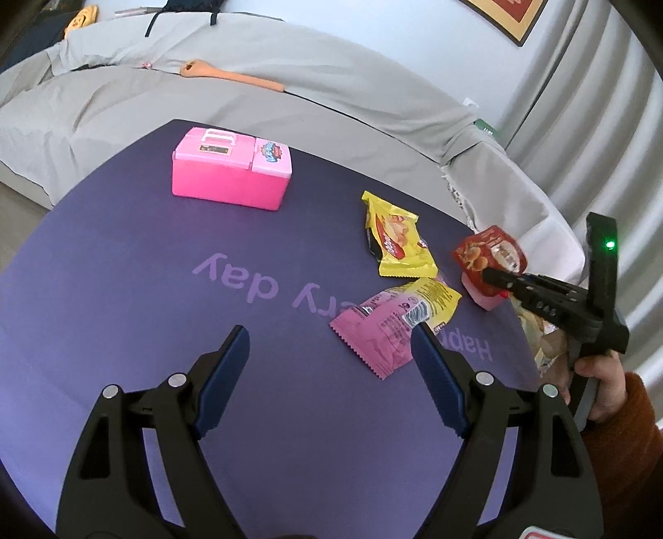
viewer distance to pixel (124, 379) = 9.3 cm
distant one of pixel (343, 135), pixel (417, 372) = Pixel (343, 135)
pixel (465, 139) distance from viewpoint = 76.5 cm
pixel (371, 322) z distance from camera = 17.1 cm
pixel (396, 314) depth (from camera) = 17.6 cm
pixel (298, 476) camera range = 10.0 cm
